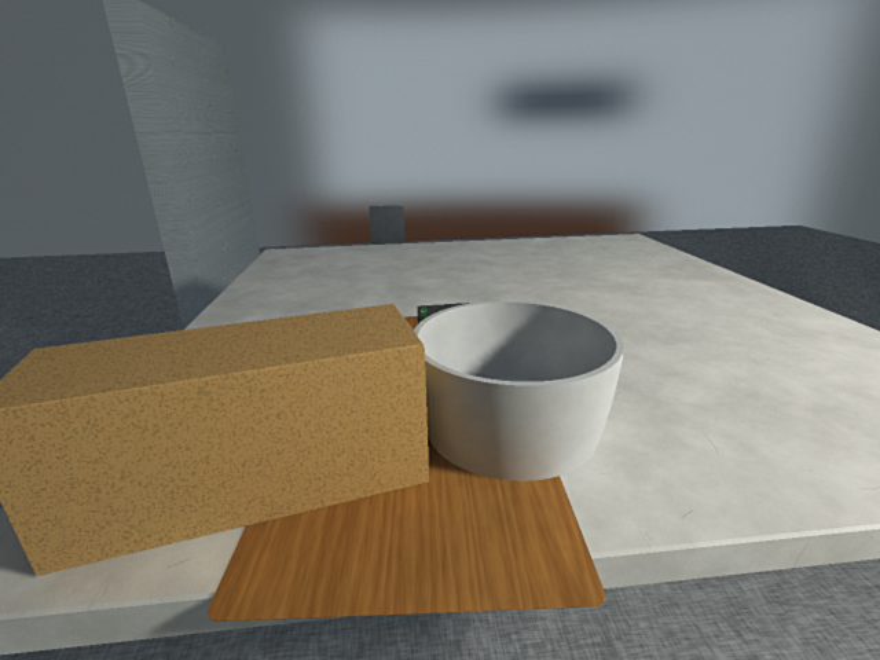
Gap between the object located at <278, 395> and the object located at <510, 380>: 0.6 centimeters
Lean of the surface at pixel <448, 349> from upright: 6°
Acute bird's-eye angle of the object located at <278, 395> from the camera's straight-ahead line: 72°
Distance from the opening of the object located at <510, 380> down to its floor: 7.3 centimeters
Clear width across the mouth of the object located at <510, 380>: 14.7 centimeters
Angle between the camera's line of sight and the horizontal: 23°
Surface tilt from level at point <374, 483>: 90°
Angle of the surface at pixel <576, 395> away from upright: 2°
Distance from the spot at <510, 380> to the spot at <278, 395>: 23.6 centimeters
